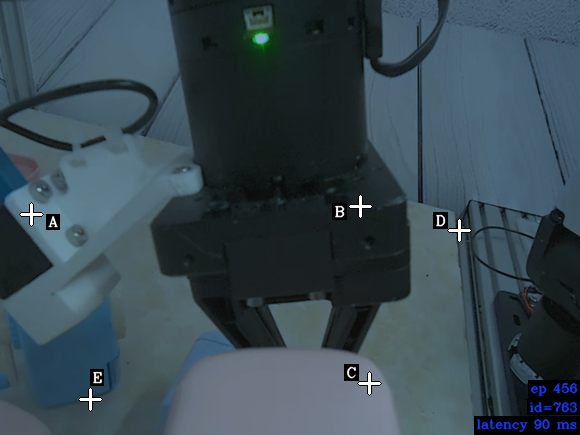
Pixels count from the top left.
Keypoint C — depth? 0.093 metres
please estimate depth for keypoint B 0.112 metres
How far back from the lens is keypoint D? 0.629 metres
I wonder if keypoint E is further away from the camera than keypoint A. yes
